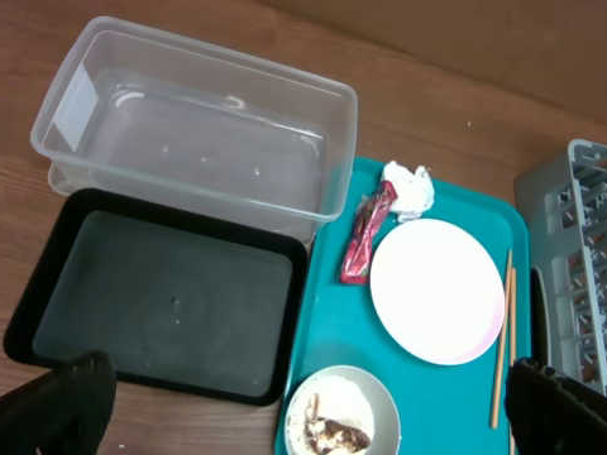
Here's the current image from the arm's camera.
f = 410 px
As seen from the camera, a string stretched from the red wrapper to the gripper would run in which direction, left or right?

left

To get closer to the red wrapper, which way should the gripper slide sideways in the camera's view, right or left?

right

